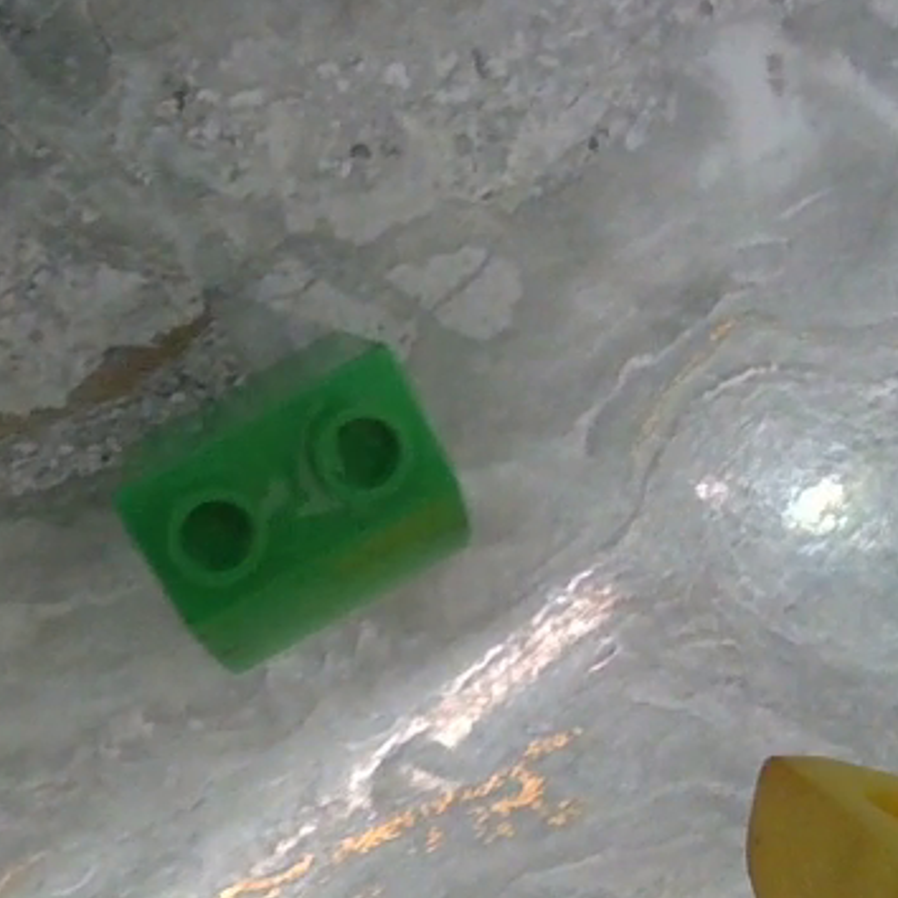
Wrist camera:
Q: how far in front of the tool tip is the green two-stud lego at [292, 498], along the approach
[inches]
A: Roughly 0.6 inches ahead of the tips.
